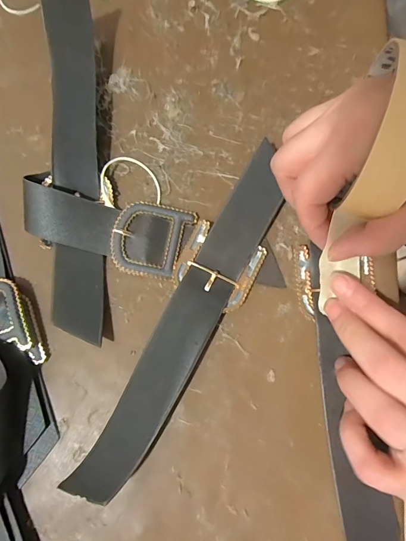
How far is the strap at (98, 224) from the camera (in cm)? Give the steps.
Endpoints: (23, 207), (180, 248)
Real size ≈ 10.1 cm
Size in the image = sqrt((180 - 23)^2 + (248 - 207)^2) = 162 px
Focal length ≈ 360 px
Depth = focal length * real size / size in the image = 360 * 10.1 / 162 = 22.4 cm
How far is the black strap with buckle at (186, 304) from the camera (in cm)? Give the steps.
Endpoints: (274, 149), (70, 493)
Real size ≈ 24.2 cm
Size in the image = sqrt((274 - 70)^2 + (493 - 149)^2) = 400 px
Depth = focal length * real size / size in the image = 360 * 24.2 / 400 = 21.8 cm
